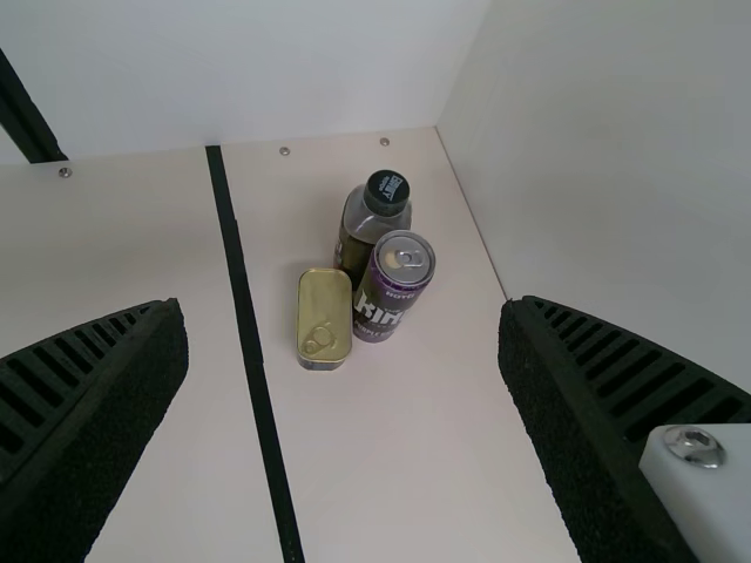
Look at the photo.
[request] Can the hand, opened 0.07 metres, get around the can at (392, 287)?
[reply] yep
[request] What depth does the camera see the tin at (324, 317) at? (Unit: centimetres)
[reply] about 47.1 centimetres
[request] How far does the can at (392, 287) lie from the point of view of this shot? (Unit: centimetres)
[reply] about 39.3 centimetres
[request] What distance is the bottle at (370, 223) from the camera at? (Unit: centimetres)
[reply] about 42.7 centimetres
